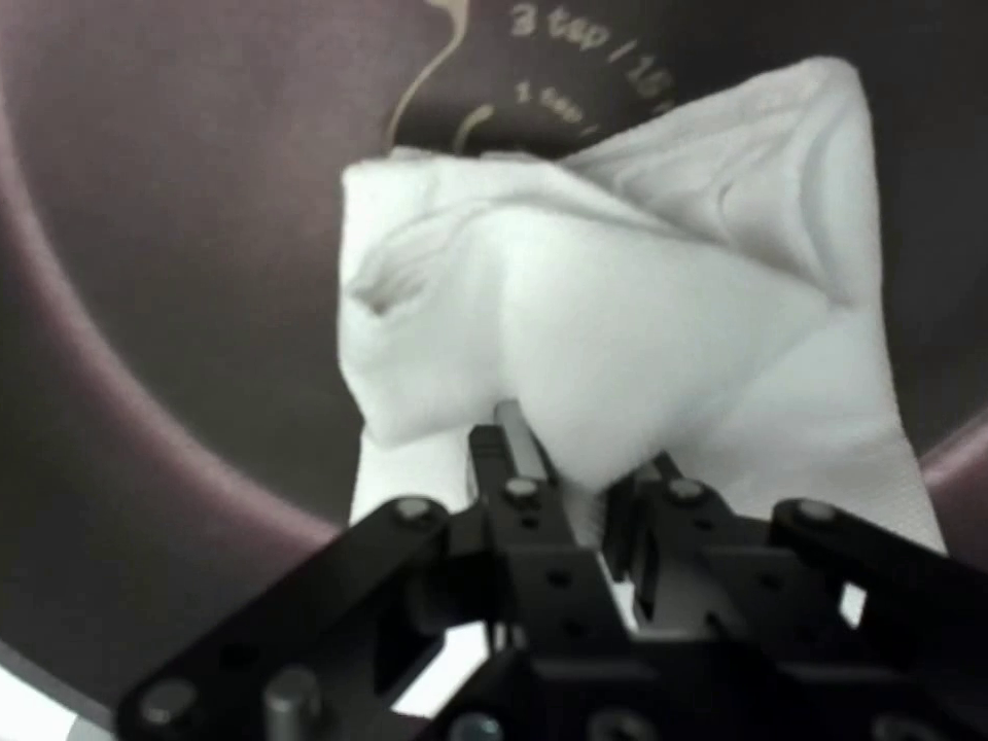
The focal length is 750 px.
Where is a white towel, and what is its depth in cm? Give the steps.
Position in the image: (632, 284)
Endpoints: (352, 393), (880, 303)
Span in the image = sqrt((880 - 352)^2 + (393 - 303)^2) = 536 px
Real span ≈ 11.1 cm
Depth = focal length * real span / span in the image = 750 * 11.1 / 536 = 15.5 cm
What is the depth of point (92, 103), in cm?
16.3
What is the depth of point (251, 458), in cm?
20.2
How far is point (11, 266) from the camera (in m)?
0.178
